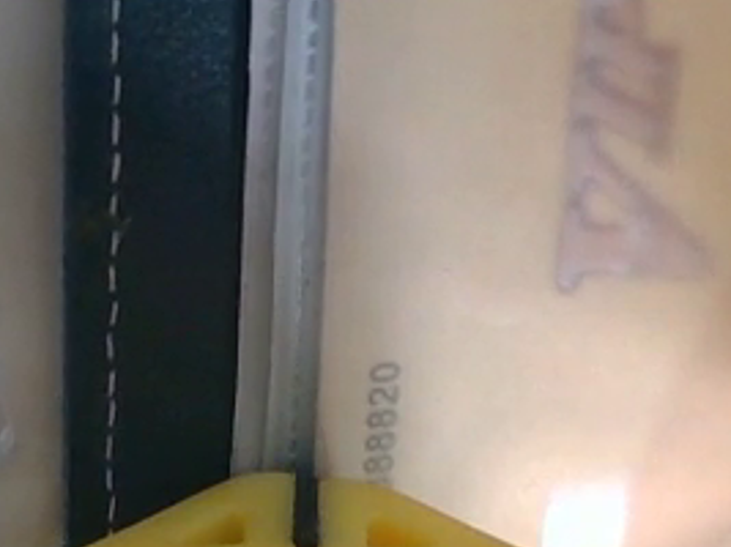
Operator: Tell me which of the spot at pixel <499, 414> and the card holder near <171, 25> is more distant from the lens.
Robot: spot at pixel <499, 414>
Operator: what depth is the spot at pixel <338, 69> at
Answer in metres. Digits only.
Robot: 0.080
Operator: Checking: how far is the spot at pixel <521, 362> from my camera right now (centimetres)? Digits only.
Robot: 9.5
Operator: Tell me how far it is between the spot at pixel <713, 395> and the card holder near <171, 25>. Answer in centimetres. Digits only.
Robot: 6.2
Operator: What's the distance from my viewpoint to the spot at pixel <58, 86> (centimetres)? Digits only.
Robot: 8.0
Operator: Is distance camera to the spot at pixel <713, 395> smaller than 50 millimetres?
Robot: No.
